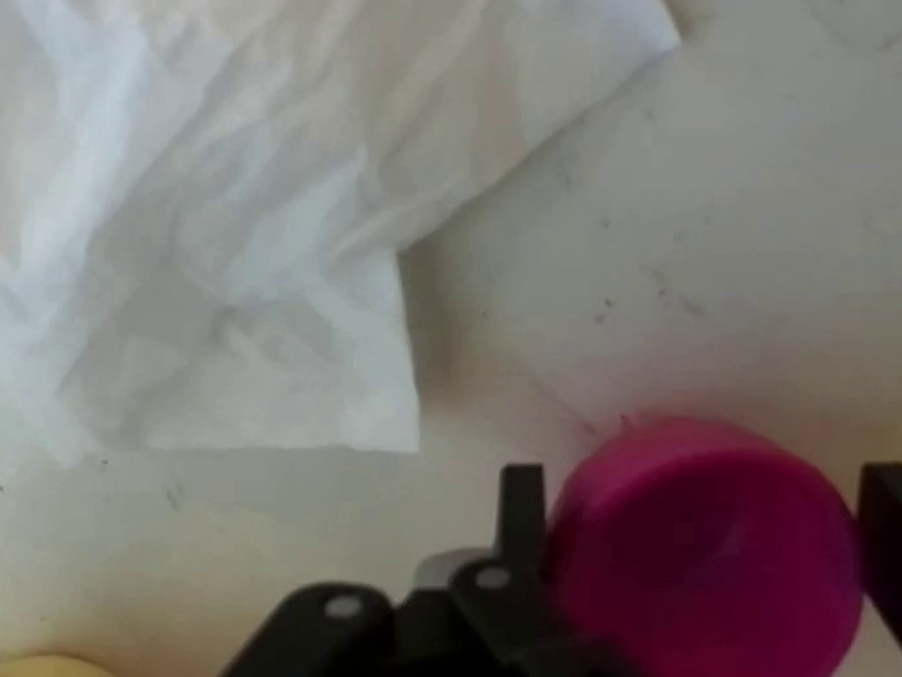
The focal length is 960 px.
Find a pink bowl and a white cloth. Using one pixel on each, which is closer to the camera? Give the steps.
Pink bowl: at (703, 539), depth: about 19.6 cm
White cloth: at (187, 103), depth: about 13.2 cm
Depths: 13.2 < 19.6
Closer: white cloth
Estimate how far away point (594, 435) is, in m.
0.188
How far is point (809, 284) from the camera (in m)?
0.180
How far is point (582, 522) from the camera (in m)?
0.164
